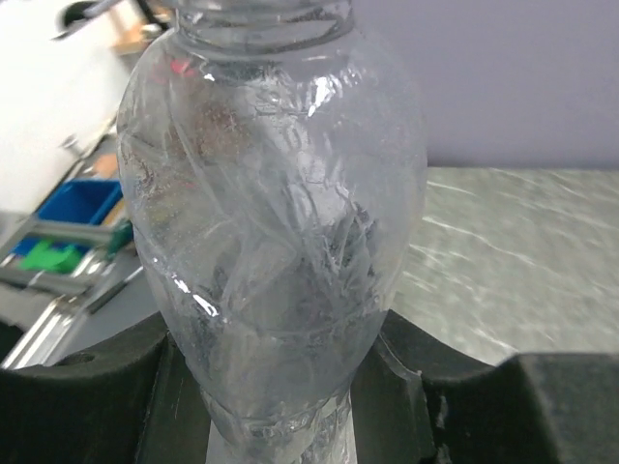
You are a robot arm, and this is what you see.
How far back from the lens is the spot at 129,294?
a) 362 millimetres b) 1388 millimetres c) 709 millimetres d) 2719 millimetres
c

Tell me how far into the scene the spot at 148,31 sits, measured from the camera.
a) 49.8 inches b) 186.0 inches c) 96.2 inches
a

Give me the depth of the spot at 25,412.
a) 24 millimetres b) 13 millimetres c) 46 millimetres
c

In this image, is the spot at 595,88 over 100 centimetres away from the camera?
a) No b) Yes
a

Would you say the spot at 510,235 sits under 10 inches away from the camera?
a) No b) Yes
a

